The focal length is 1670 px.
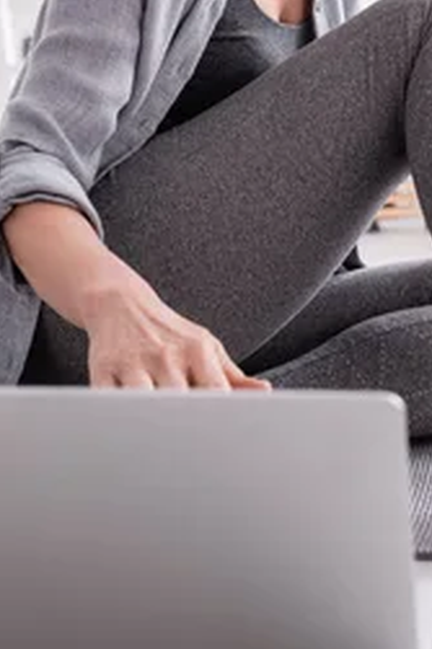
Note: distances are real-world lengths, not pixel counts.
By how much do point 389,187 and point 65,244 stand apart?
0.34m

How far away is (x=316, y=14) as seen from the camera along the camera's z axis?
1328 mm

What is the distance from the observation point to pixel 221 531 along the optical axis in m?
0.74

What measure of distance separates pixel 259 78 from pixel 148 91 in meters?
0.08

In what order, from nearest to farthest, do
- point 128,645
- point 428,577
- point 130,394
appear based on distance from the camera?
point 130,394 < point 128,645 < point 428,577

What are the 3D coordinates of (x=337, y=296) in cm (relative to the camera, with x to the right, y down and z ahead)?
(10, -2, 142)

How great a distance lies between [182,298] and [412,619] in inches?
19.1

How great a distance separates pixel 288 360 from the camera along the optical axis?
143cm

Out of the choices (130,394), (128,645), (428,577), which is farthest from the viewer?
(428,577)

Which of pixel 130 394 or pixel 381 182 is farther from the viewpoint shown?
pixel 381 182

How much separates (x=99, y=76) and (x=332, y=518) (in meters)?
0.45

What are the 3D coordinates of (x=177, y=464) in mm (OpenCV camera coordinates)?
(-16, 58, 709)

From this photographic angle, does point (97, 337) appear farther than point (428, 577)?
No

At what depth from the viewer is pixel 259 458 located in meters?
0.70

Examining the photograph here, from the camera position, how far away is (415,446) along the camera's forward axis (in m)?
1.44

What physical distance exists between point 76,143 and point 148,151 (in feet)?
0.50

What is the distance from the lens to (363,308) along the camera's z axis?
4.66 feet

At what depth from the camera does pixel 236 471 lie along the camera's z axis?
71 centimetres

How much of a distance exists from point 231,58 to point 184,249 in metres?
0.17

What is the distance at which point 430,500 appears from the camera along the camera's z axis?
4.01 ft

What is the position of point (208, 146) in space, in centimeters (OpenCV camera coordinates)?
(-1, -13, 118)

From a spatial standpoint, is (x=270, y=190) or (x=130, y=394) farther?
(x=270, y=190)

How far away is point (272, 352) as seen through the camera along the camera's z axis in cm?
142
